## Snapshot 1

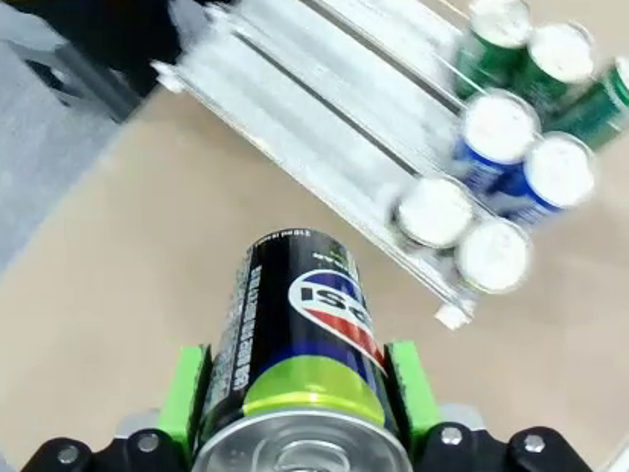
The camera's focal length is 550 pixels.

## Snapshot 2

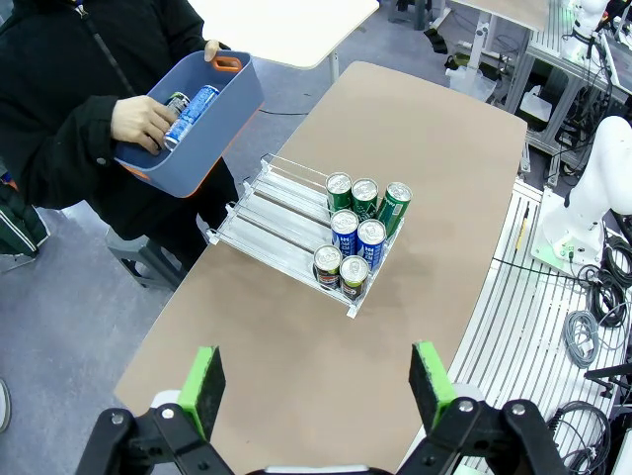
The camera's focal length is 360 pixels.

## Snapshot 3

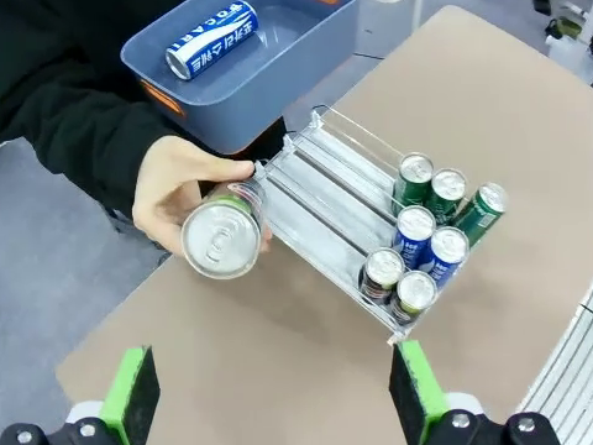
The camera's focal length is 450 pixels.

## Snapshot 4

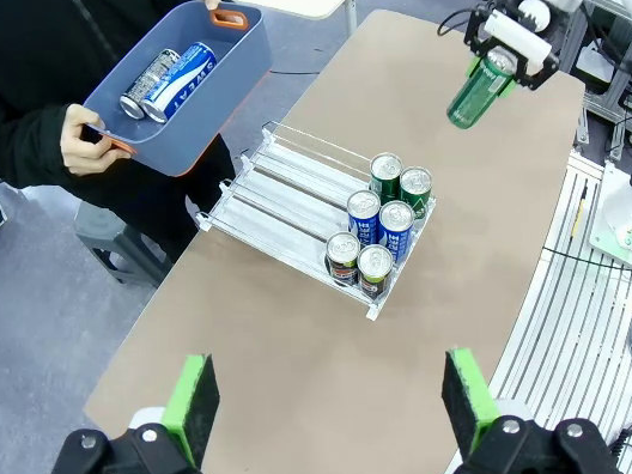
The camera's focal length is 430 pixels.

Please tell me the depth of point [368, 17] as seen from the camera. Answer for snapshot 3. roughly 2224 millimeters
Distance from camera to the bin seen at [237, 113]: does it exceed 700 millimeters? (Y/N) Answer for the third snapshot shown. N
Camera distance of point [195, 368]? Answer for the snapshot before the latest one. roughly 658 millimeters
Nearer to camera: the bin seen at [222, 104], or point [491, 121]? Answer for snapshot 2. the bin seen at [222, 104]
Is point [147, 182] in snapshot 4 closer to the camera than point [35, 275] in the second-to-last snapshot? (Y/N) Y
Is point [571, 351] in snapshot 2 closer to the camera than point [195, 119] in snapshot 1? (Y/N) N
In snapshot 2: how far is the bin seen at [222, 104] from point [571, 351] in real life roughly 994 millimeters
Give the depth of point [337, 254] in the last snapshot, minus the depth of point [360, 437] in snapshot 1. 528 millimeters
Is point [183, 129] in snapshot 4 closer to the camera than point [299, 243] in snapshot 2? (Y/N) Y
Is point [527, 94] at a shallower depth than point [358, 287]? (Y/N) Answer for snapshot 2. N
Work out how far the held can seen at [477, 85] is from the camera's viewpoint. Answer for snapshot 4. roughly 557 millimeters
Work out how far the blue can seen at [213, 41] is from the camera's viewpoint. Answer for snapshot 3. roughly 544 millimeters
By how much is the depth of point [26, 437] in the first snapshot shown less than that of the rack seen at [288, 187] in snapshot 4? 325 millimeters
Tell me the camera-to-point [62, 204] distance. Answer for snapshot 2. roughly 577 millimeters
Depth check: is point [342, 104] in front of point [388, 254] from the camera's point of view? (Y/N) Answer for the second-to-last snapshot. N
